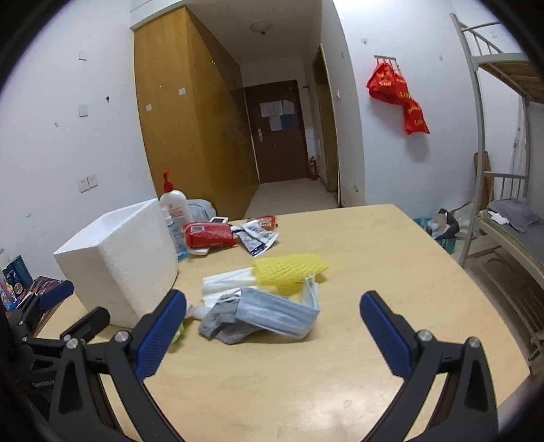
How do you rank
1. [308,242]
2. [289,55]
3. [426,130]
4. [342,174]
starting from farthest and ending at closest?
1. [289,55]
2. [342,174]
3. [426,130]
4. [308,242]

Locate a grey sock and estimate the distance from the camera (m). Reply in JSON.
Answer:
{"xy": [221, 322], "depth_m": 0.240}

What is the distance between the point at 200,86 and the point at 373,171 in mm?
1664

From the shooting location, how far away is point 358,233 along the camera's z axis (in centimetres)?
43.4

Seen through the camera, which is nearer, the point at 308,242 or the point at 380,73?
the point at 308,242

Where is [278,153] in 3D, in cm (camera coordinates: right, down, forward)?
(11.2, -153.6, 388.5)

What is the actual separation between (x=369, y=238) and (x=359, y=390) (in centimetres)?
32.0

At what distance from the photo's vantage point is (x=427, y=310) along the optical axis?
0.215 meters

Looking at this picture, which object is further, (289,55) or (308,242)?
(289,55)

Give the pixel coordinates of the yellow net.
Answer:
[289,270]

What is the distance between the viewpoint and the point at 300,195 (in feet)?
10.339

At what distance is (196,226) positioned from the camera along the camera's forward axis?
0.451 m

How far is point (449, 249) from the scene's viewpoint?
1.235 meters

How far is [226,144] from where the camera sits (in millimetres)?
2185

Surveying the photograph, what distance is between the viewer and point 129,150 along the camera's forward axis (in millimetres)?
1339

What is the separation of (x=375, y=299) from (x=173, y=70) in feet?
6.600

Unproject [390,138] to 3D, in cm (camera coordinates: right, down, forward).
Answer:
(90.9, -71.5, 130.6)

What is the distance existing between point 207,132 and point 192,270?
5.356ft

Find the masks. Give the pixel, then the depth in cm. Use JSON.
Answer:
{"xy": [277, 311], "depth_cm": 22.8}

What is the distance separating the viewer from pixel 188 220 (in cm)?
49.7
